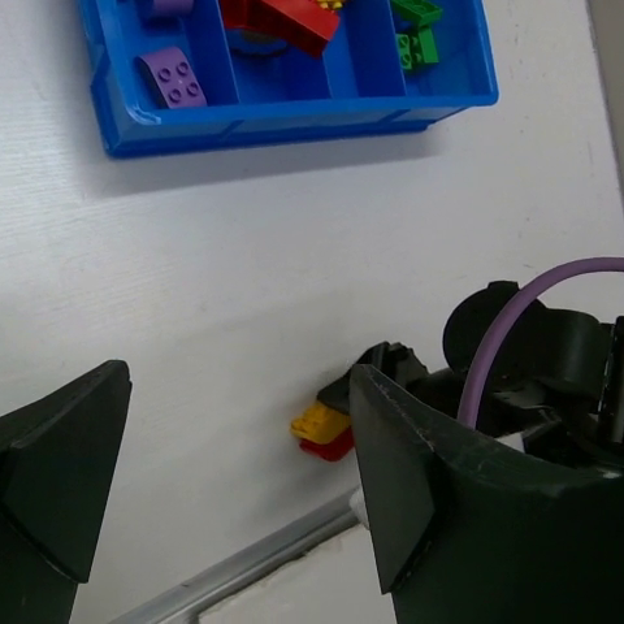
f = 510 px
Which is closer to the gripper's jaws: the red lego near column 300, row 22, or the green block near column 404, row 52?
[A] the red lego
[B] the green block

[A] the red lego

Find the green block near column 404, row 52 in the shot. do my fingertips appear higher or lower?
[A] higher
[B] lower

[B] lower

